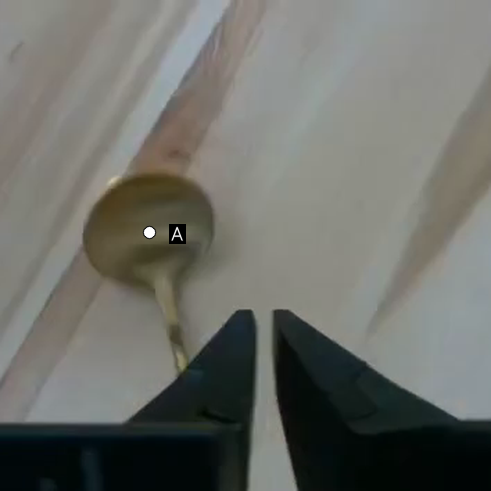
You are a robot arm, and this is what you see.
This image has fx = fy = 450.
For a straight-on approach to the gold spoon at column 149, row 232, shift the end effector 3.3 centimeters to the left and 1.5 centimeters up.
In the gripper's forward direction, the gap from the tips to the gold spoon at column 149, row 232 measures 3.3 centimeters.
